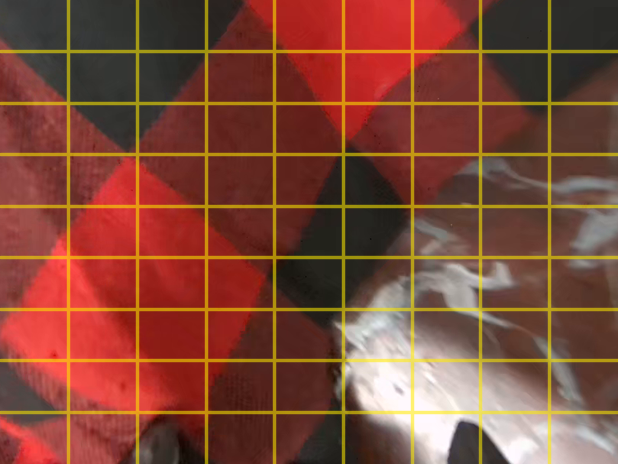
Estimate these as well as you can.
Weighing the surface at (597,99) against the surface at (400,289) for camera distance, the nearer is the surface at (597,99).
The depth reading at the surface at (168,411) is 4.0 in.
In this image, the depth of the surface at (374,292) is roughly 5.0 in.
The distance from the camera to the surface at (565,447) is 4.6 in.
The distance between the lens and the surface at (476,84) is 4.1 in.
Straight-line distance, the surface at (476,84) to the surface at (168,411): 3.3 in.
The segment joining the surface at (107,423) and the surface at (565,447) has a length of 3.7 in.
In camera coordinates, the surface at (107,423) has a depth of 4.0 in.
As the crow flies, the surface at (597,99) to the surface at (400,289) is 2.2 in.
